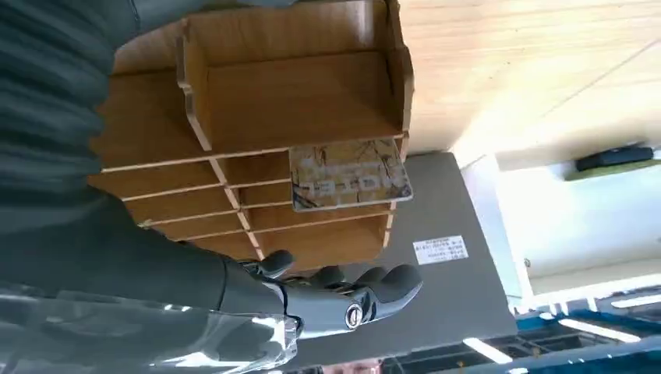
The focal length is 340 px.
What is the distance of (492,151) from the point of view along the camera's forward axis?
0.539 metres

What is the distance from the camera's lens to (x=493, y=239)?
547 millimetres

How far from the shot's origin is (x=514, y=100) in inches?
13.62

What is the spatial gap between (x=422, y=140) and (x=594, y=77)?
0.180 m

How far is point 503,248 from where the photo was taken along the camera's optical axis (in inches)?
20.81

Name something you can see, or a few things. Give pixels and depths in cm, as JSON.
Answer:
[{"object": "laptop lid", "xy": [461, 289], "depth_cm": 39.1}, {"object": "card", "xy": [348, 175], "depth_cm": 15.3}, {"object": "rack", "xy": [258, 117], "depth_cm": 16.5}]

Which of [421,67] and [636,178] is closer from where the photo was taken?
[421,67]

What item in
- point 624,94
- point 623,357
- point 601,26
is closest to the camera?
point 601,26

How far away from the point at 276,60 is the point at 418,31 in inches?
3.76

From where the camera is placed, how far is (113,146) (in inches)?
6.22

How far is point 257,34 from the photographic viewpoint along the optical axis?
15.8 cm

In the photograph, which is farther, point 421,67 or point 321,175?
point 421,67

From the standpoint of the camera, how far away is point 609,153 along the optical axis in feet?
2.194

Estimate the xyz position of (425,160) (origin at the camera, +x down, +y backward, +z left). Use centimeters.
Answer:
(-4.0, -47.2, -13.1)

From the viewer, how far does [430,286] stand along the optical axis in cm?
39.3

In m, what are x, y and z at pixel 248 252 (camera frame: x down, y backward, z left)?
(0.050, -0.267, 0.066)

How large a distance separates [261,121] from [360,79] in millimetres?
55

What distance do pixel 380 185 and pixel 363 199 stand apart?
0.036ft
